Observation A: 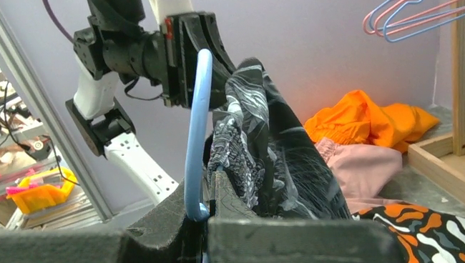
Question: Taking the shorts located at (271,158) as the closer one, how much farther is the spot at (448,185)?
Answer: 385 millimetres.

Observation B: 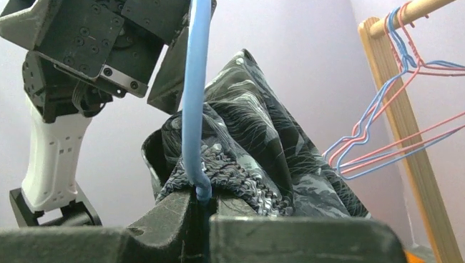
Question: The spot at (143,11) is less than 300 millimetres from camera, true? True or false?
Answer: True.

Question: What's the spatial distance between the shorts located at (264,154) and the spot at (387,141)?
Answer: 862 millimetres.

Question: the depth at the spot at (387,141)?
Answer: 903 millimetres.

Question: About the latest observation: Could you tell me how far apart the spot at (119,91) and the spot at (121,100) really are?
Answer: 532 millimetres.

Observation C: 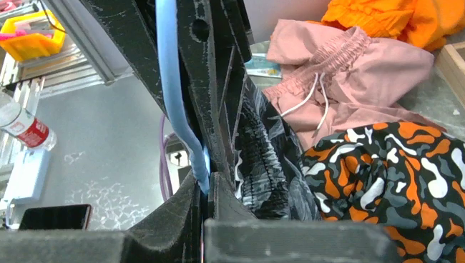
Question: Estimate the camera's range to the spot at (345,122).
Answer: 580 millimetres.

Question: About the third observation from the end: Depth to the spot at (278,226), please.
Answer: 33 millimetres.

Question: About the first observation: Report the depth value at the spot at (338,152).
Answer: 637 millimetres.

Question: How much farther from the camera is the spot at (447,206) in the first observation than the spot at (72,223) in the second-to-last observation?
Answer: 149 millimetres.

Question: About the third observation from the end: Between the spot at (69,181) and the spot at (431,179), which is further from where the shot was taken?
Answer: The spot at (69,181).

